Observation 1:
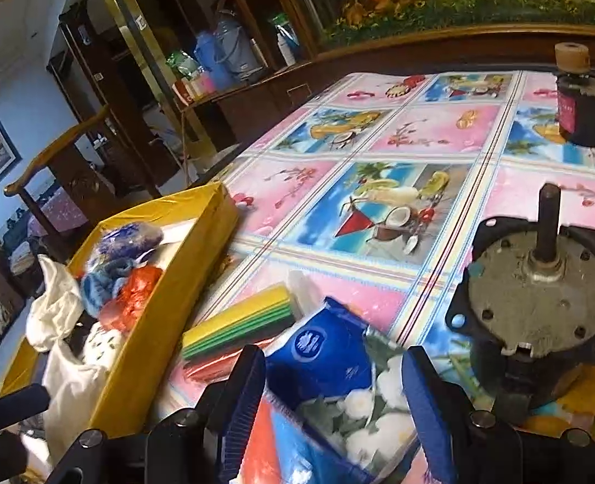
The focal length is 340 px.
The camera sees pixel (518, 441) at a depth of 0.056 metres.
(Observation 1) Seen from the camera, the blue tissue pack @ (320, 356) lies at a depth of 0.126 metres.
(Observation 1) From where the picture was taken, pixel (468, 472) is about 0.054 metres away.
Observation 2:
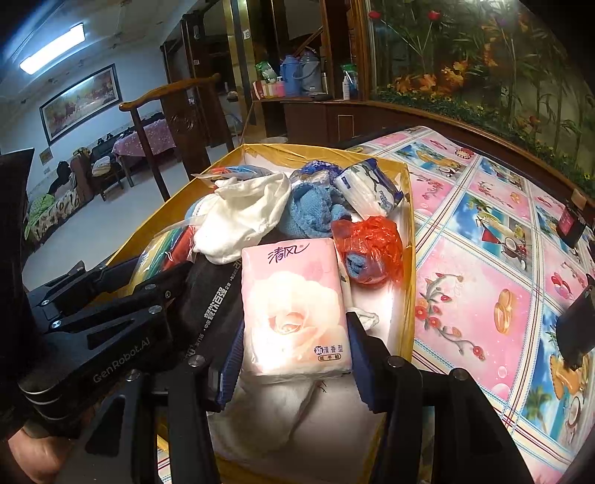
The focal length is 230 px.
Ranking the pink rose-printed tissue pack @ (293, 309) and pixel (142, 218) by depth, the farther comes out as pixel (142, 218).
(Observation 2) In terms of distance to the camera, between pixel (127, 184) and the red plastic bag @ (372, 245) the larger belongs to pixel (127, 184).
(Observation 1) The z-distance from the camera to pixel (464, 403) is 0.076 metres.
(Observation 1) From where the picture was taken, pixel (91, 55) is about 2.774 metres away.
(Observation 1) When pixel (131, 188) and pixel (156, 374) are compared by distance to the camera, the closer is pixel (156, 374).
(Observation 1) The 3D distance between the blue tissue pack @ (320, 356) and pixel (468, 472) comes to 0.078 metres.
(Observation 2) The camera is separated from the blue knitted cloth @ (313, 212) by 0.163 metres.
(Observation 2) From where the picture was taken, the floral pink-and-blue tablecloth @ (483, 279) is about 0.158 metres away.
